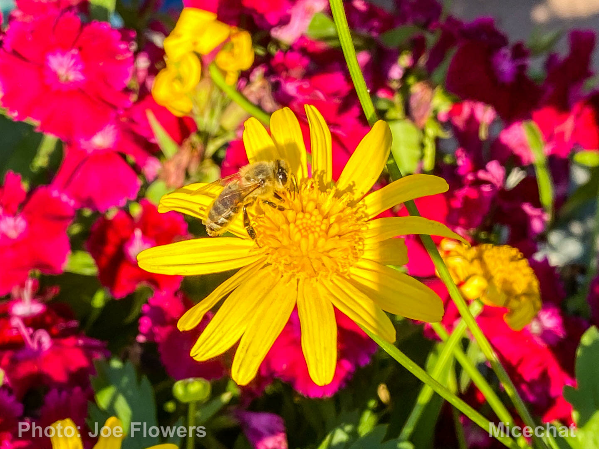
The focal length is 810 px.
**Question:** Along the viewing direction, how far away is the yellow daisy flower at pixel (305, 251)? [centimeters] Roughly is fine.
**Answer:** I'd say 11 cm.

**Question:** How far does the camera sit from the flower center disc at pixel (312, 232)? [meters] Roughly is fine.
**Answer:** Looks like 0.12 m.

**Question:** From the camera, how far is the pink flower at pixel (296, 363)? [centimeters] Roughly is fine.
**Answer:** The depth is 13 cm.

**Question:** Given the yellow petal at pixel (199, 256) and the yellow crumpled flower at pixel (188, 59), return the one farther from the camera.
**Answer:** The yellow crumpled flower is deeper.

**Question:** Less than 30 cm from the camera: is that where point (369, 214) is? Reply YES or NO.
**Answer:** YES

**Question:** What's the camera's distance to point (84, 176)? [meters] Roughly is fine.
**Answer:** It's 0.15 m away.

